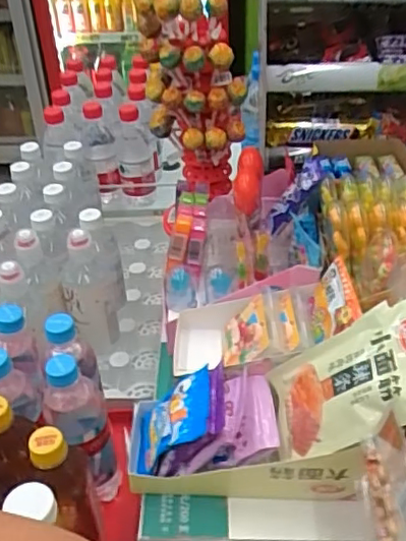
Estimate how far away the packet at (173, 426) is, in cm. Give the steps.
Opposite edges: (205, 365), (138, 472)
True size ~ 11.4 cm
Apparent size = sqrt((205 - 138)**2 + (472 - 365)**2) = 126 px
Focal length ~ 610 px
Distance from the camera = focal length * true size / apparent size = 610 * 11.4 / 126 = 55.2 cm
